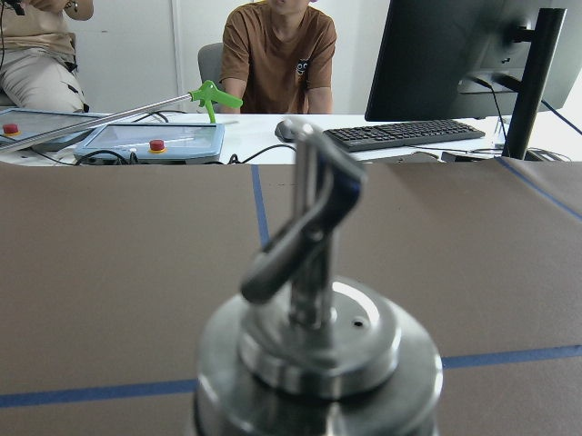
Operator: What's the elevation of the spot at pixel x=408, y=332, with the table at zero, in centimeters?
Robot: around 10.1 cm
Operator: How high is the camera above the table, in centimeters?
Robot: around 23.5 cm
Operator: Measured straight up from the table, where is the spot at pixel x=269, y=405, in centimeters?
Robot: around 9.7 cm
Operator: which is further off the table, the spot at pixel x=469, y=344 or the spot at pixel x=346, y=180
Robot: the spot at pixel x=346, y=180
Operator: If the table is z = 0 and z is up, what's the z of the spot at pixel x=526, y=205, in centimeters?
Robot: around 0.0 cm
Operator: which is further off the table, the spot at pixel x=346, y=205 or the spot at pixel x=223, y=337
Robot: the spot at pixel x=346, y=205
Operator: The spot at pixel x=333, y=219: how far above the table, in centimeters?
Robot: around 16.2 cm
